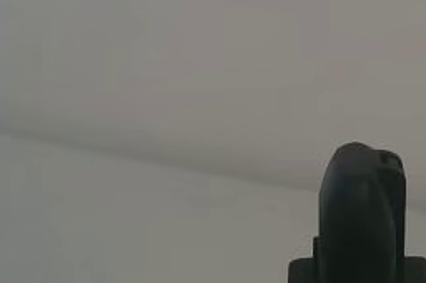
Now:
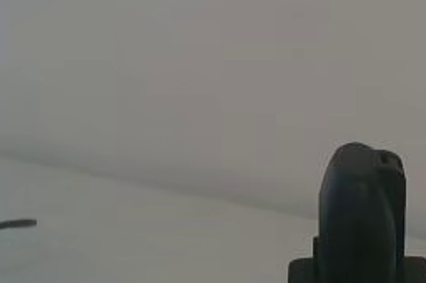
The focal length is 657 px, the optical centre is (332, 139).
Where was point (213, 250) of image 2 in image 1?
[144, 215]
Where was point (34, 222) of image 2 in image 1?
out of view
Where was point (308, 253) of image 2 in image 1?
on the gripper
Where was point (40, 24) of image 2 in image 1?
out of view
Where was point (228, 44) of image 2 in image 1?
out of view
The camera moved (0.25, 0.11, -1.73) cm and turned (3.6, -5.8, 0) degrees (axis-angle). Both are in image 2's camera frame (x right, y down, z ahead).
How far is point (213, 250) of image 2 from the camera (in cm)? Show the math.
Same point in image 1: (144, 215)
Lens distortion: small
With the camera's turn undone = (144, 215) rotated by (-3.6, 5.8, 0) degrees = (213, 255)
Parallax in y = 255 − 250 = 5 px, too small to triangulate
Depth ≈ 51.8 cm
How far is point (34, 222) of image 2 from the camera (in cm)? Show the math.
Same point in image 1: out of view, so can't triangulate
Depth ≈ 56.6 cm
